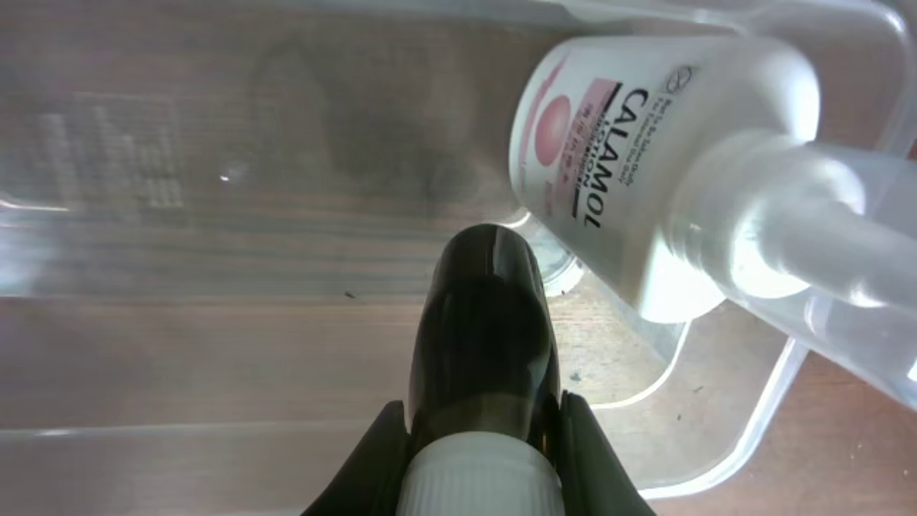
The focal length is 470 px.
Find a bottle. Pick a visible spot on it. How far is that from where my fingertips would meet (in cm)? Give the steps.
Where the fingertips would meet: pixel (453, 427), depth ≈ 9.5 cm
Bottle: pixel (674, 174), depth ≈ 9.2 cm
Forward = object depth - fingertip depth = 9.2 - 9.5 = -0.3 cm
Right of the fingertips ≈ 4.4 cm
Down from the fingertips ≈ -5.1 cm
Total distance = √(forward² + right² + down²) = √((-0.3)² + 4.4² + (-5.1)²) = 6.7 cm
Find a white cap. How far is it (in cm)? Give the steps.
Location: (479, 473)
Opposite edges: (406, 473), (555, 473)
Size in pixels = 555 - 406 = 149 px
Actual size ≈ 2.1 cm
Distance from the camera = focal length · actual size / size in pixels = 470 · 2.1 / 149 = 6.6 cm
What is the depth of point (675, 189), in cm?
9.2
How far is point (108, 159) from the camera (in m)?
0.167
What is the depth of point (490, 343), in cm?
9.0
